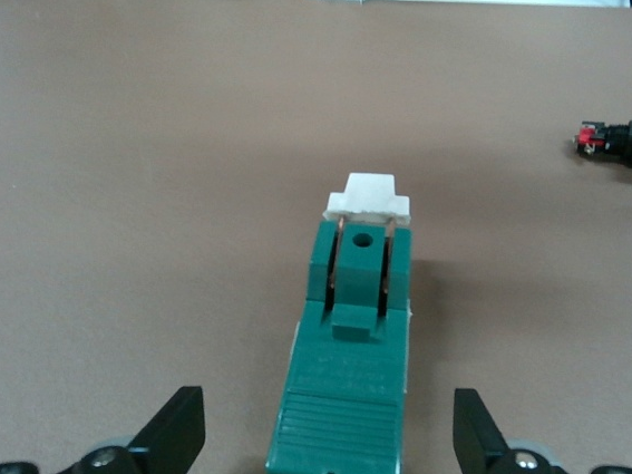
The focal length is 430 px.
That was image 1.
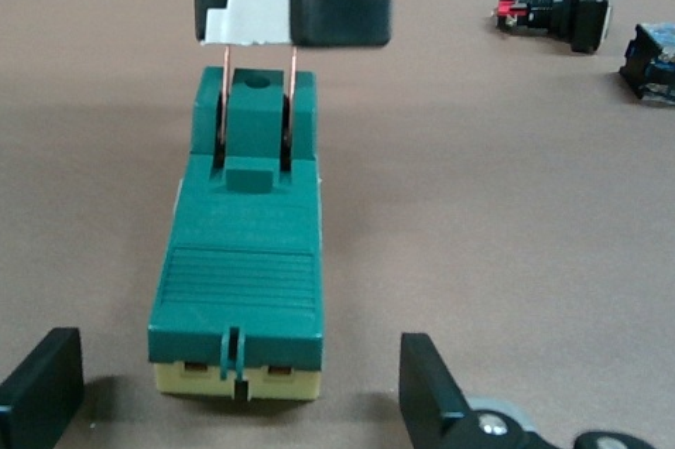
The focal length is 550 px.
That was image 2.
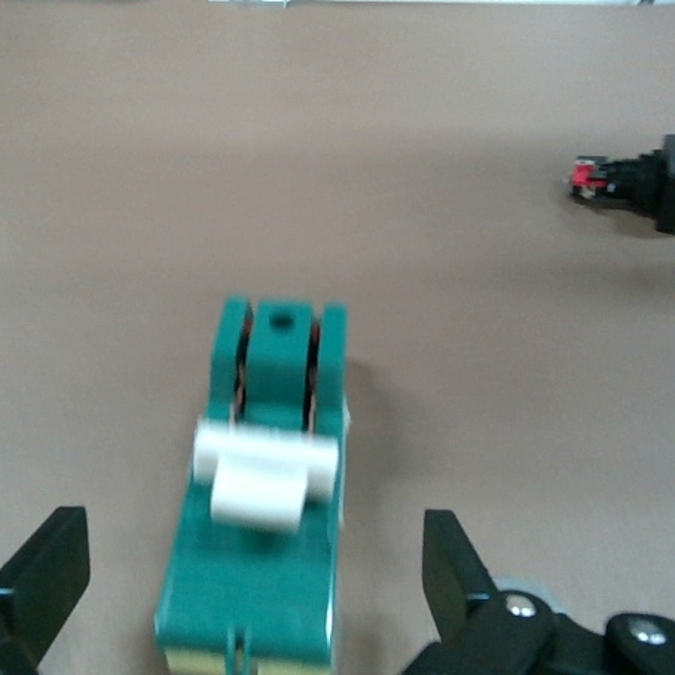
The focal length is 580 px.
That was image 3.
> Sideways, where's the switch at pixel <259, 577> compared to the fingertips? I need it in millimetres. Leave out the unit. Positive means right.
2
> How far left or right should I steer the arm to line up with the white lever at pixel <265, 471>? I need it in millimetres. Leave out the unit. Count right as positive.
4
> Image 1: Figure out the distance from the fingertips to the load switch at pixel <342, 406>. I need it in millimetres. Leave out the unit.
19
